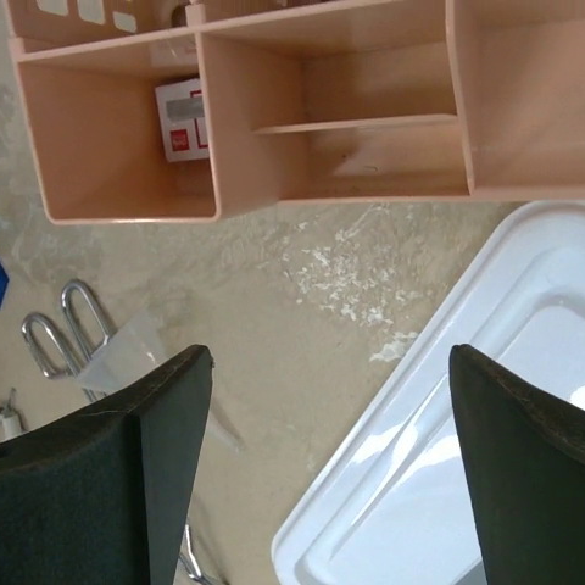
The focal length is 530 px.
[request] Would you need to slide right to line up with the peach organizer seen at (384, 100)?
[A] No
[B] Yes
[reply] B
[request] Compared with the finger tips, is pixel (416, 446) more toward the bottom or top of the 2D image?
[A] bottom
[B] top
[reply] A
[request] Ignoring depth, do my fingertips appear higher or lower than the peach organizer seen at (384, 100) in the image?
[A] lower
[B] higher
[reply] A
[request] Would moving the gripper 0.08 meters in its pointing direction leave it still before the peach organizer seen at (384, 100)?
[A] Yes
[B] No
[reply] A
